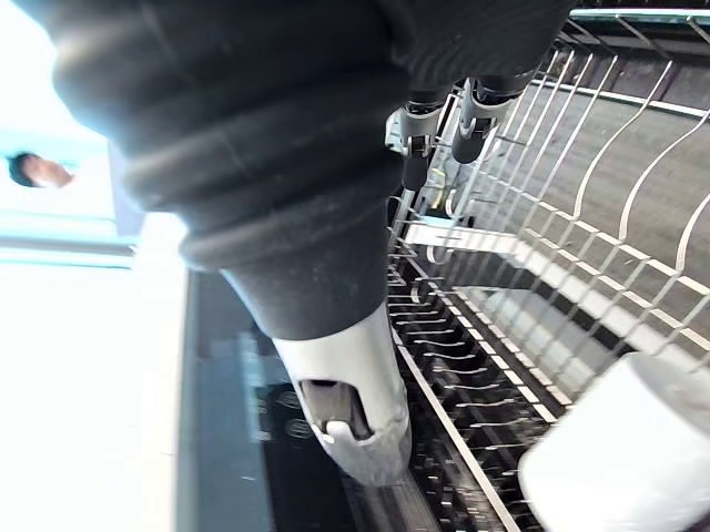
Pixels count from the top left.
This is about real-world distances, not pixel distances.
**Next, the distance between point (163, 102) and point (237, 113).**
0.010 m

**Depth of point (483, 83) minus depth of point (301, 290)?**
0.073 m

**What's the camera's distance to point (372, 461)?**
0.087 m

**Measure how far point (301, 290) and point (340, 264) are from each other.**
0.009 m

**Point (340, 264) further away than point (279, 49)? Return a boolean.**
true

**Taking depth into account, what's the distance between point (483, 83) and point (279, 49)?**
0.124 m

**Does point (237, 113) fall at a range of less than 0.1 m from the camera? Return a boolean.**
true

**distance from camera to point (163, 102)?**
0.044 m

